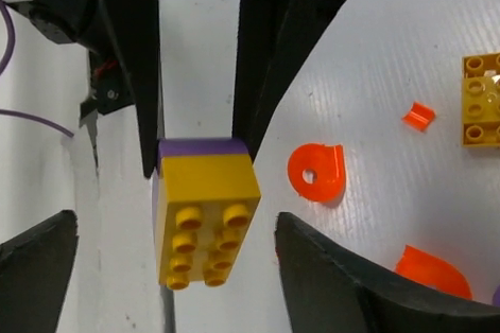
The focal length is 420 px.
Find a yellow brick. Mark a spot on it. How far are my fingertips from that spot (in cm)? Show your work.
Where the fingertips would meet: at (175, 220), depth ≈ 14.9 cm
Yellow brick: at (492, 99), depth ≈ 26.5 cm
Forward = object depth − fingertip depth = 26.5 − 14.9 = 11.6 cm
Right of the fingertips ≈ 19.9 cm
Down from the fingertips ≈ -6.3 cm
Total distance = √(forward² + right² + down²) = √(11.6² + 19.9² + (-6.3)²) = 23.9 cm
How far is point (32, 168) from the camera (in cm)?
60.9
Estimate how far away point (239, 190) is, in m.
0.136
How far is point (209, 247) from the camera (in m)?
0.152
